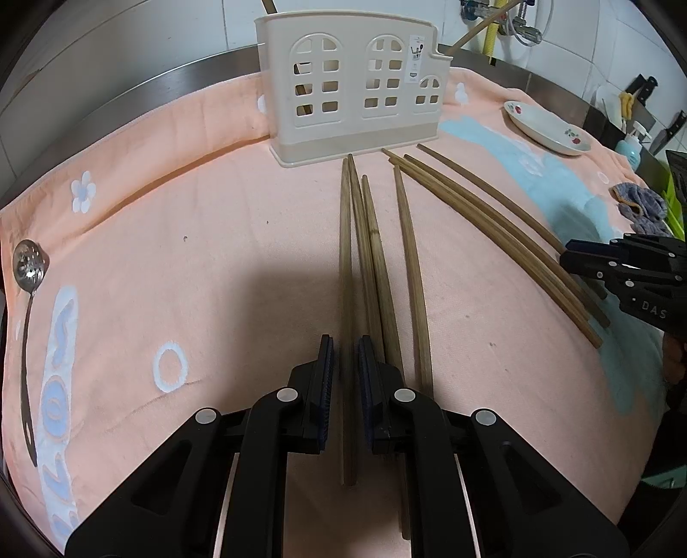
**Question:** Judging by depth only, is the spot at pixel (124,256) nearer to the viewer than the spot at pixel (406,398)? Reply YES or NO.
**Answer:** NO

**Question:** If you measured straight from the spot at pixel (455,382) to the spot at pixel (292,482) with a ruler, what would you get? I need it in centimetres.
**Answer:** 9.0 centimeters

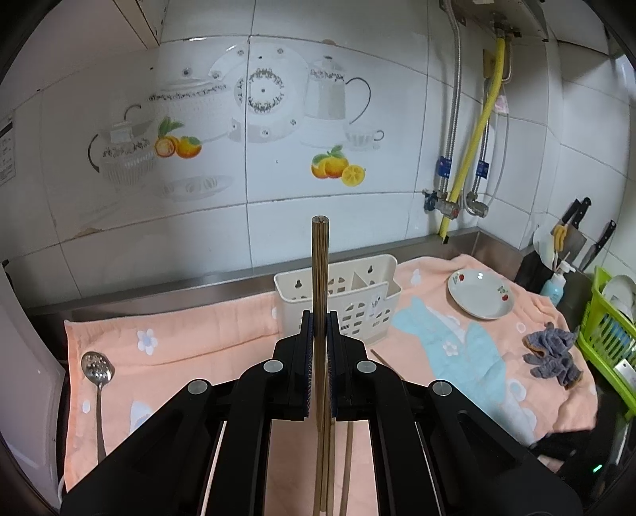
**Question:** Judging by depth only, is the spot at pixel (141,378) nearer to the viewer than the spot at pixel (512,235)? Reply YES or NO.
**Answer:** YES

**Question:** If you measured straight from the spot at pixel (493,199) to the spot at pixel (446,365) with a ruler, what would you get? I need it in centimetres.
**Answer:** 50.0 centimeters

